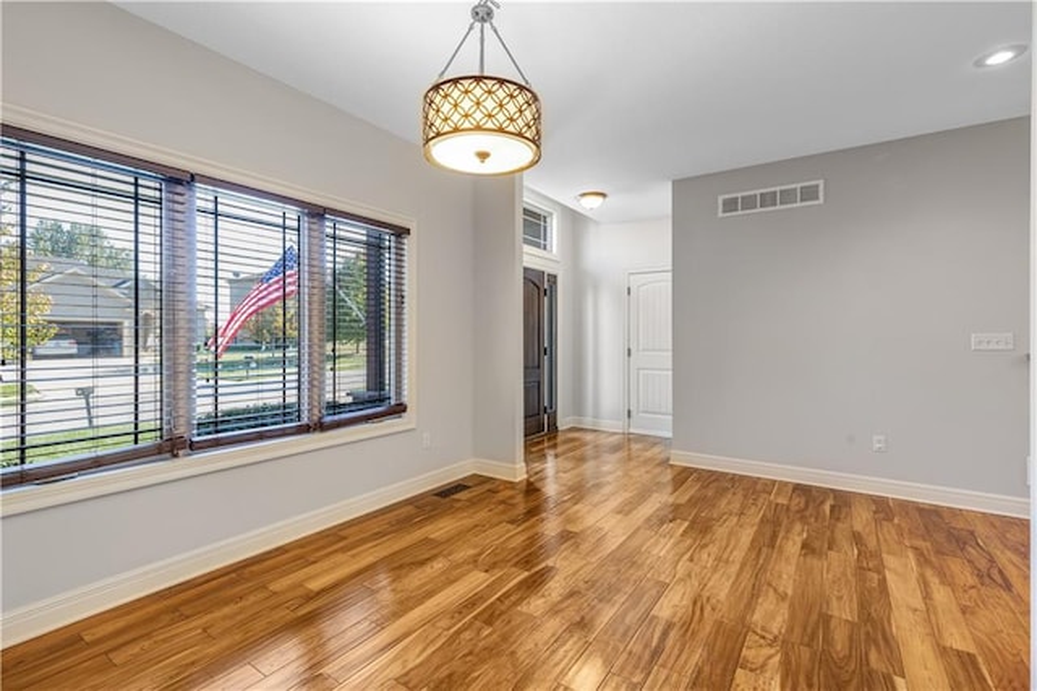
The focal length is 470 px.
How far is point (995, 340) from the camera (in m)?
3.428
